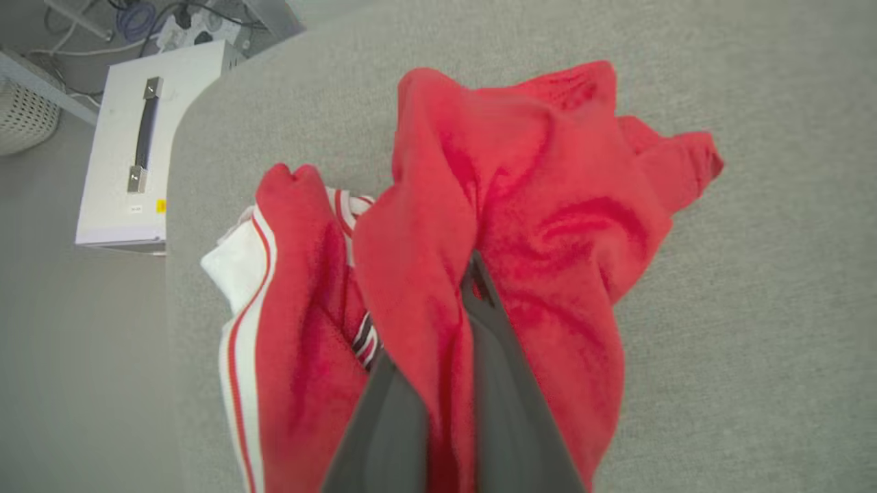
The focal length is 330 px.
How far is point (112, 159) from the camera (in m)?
0.520
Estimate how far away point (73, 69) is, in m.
0.844
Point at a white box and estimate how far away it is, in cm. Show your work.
Position in the image: (131, 144)
Endpoints: (101, 246), (178, 49)
Apparent size = √((178 - 101)² + (246 - 49)²) = 212 px
Real size ≈ 34.6 cm
Distance = focal length · real size / apparent size = 330 · 34.6 / 212 = 53.9 cm
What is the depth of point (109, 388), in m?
0.685
